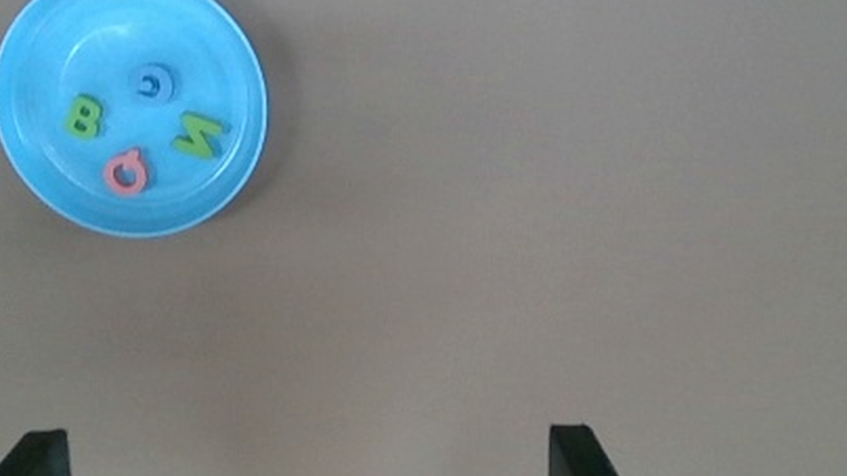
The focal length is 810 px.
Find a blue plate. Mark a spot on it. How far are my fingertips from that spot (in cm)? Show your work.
Where the fingertips would meet: pixel (309, 441), depth ≈ 16.4 cm
Blue plate: pixel (128, 91), depth ≈ 60.0 cm
Ahead = object depth - fingertip depth = 60.0 - 16.4 = 43.6 cm
Right of the fingertips ≈ -16.2 cm
Down from the fingertips ≈ -10.0 cm
Straight-line distance = √(ahead² + right² + down²) = √(43.6² + (-16.2)² + (-10.0)²) = 47.6 cm
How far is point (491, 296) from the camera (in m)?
0.644
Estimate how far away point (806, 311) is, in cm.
64.5
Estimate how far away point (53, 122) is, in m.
0.606
